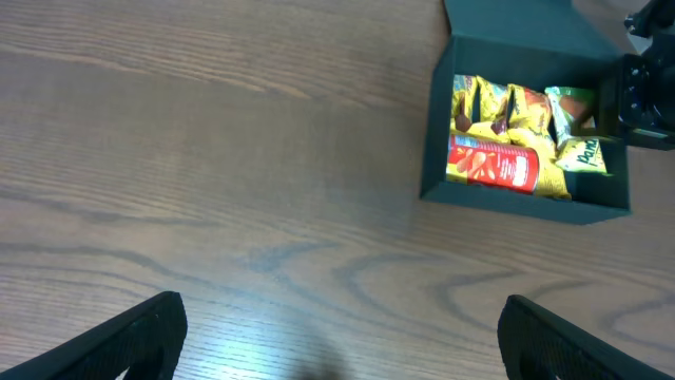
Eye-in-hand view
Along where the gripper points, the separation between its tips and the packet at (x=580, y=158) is 0.28 m.
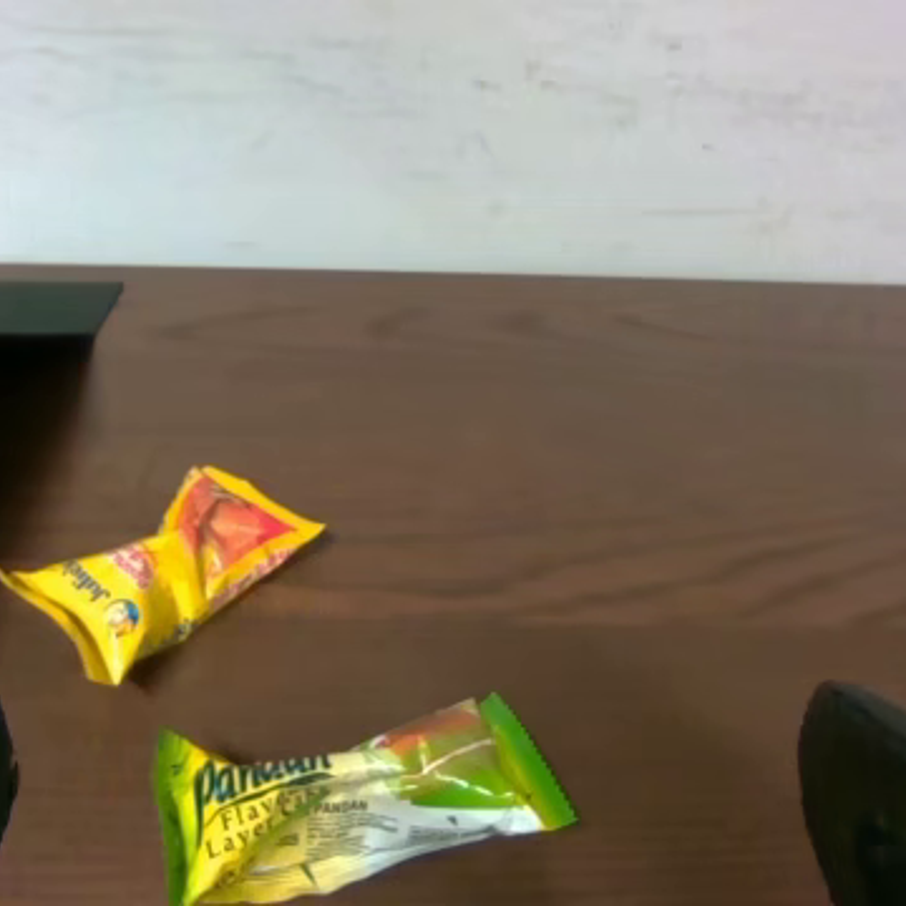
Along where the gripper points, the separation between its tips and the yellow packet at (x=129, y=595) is 0.17 m.
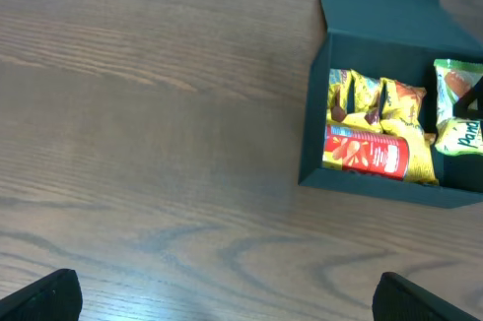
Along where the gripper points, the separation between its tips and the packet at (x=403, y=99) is 0.35 m.
